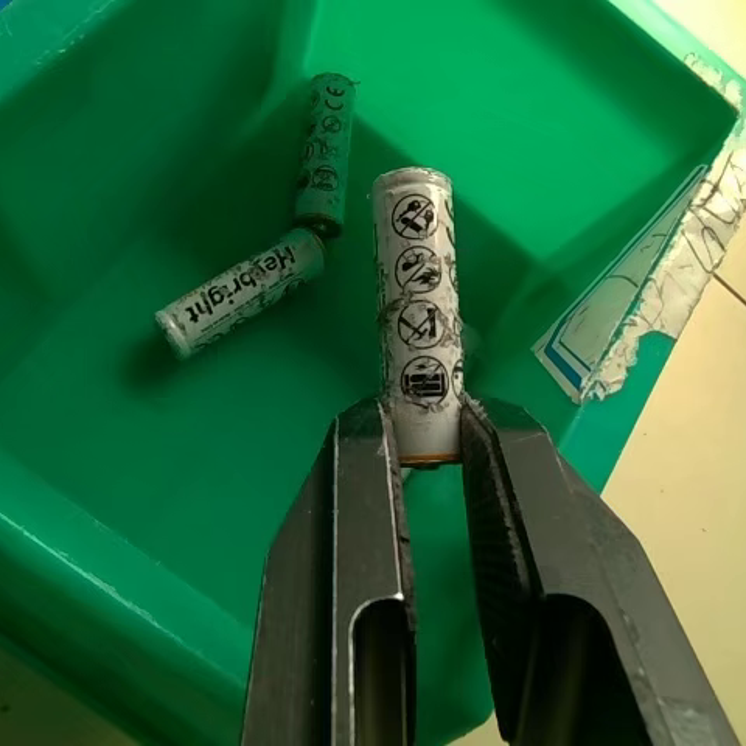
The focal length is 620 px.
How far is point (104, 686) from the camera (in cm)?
9.5
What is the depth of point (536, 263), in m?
0.209
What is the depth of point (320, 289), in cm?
18.6
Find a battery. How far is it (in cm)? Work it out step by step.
Position in the image: (233, 296)
Edge pixels: (231, 270), (258, 313)
Size in the image = sqrt((258 - 231)^2 + (313 - 270)^2) = 51 px
True size ≈ 1.4 cm
Depth = focal length * true size / size in the image = 620 * 1.4 / 51 = 17.0 cm
